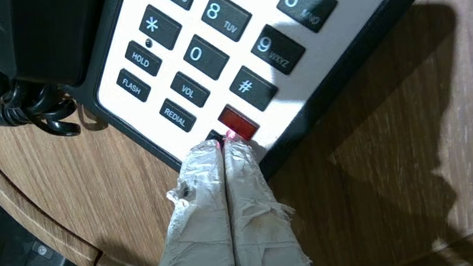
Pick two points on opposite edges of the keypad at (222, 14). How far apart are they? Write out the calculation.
Physical span: about 1.4 cm
Opposite edges: (207, 5), (244, 28)
Span in pixels = sqrt((244 - 207)^2 + (28 - 5)^2) = 44 px
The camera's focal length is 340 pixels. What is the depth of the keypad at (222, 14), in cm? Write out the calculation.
Distance = focal length * physical span / span in pixels = 340 * 1.4 / 44 = 10.8 cm
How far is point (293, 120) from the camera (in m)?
0.113
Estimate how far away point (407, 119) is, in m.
0.134
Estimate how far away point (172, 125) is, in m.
0.137
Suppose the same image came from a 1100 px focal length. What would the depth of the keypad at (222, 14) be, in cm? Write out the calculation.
Distance = focal length * physical span / span in pixels = 1100 * 1.4 / 44 = 35.0 cm
